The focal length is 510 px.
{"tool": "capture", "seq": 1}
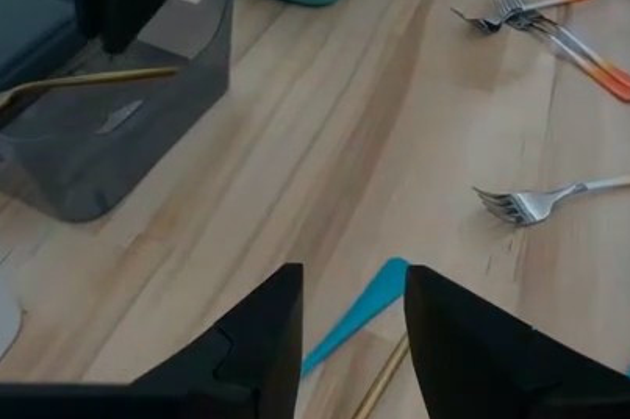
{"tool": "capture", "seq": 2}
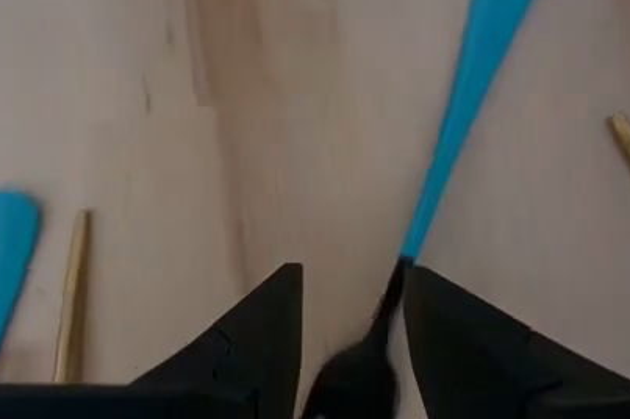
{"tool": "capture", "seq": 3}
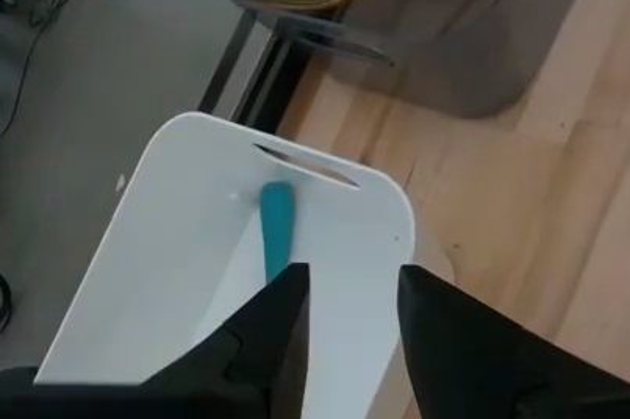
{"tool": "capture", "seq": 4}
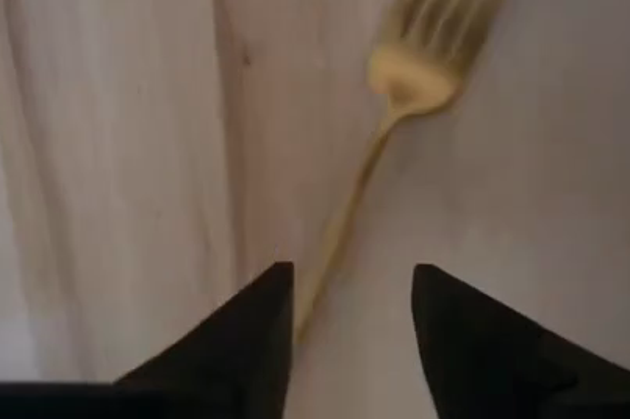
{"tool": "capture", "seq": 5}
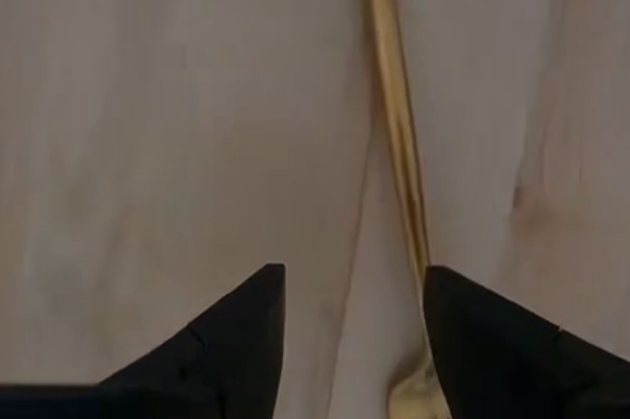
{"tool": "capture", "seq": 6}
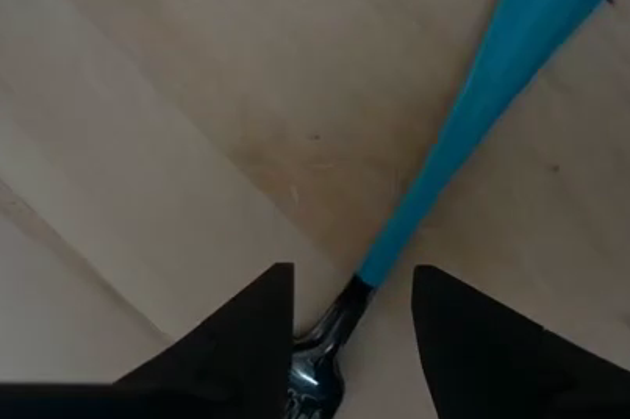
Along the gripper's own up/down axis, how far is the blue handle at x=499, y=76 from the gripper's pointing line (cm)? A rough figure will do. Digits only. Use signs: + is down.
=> -4
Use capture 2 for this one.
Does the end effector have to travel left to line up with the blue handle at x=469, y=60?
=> No
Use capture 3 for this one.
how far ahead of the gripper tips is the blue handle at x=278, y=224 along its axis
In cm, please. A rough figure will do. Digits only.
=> 15
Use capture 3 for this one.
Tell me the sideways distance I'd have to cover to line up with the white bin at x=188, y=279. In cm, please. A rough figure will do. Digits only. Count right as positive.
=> -8
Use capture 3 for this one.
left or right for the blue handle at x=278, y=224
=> left
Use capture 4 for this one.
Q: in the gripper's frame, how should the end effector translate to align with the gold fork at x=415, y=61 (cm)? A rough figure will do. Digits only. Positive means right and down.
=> (2, -4)
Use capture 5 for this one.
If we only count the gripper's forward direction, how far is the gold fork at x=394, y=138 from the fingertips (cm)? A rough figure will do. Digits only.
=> 5
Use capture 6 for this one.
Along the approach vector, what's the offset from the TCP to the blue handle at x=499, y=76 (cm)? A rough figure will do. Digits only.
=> 2
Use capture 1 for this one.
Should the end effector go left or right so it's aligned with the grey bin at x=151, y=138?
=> left
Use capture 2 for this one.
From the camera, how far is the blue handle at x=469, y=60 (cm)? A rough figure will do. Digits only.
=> 15
